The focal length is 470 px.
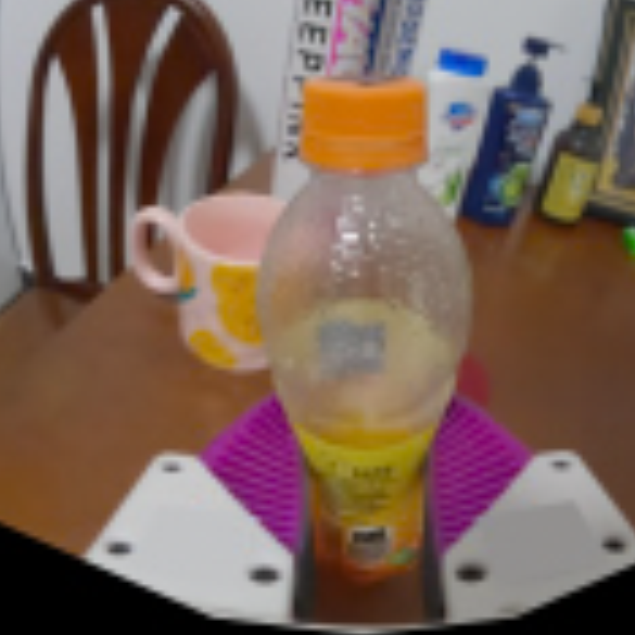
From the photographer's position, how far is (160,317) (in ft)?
1.225

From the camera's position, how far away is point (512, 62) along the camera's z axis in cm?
61.1

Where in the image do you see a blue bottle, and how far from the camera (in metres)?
(512,132), 0.487 metres

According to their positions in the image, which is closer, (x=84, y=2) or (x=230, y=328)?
(x=230, y=328)

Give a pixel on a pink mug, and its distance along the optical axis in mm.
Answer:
(214,268), 282 mm

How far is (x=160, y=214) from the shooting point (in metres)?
0.325

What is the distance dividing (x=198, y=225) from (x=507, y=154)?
1.239 feet

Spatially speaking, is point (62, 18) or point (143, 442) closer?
point (143, 442)

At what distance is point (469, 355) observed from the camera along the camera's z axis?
1.259 ft

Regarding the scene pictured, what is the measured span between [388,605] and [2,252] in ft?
4.633

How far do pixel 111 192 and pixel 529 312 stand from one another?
0.693m

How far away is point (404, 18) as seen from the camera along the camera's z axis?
1.272 ft

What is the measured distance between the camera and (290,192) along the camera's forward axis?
0.435 meters

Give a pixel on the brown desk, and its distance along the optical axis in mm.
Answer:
(84, 415), 286 mm

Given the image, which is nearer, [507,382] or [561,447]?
[561,447]

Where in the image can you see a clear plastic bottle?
(366, 350)

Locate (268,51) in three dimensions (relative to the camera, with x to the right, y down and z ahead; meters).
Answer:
(-0.092, -0.440, 0.707)

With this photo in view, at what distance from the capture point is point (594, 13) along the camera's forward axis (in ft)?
1.712

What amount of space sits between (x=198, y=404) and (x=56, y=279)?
0.702m

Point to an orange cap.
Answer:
(360,127)

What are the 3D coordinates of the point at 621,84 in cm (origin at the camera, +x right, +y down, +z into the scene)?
(45.8, -32.8, 54.0)

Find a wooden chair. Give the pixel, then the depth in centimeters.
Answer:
(132, 100), 67.9 centimeters

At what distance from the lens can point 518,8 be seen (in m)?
0.556
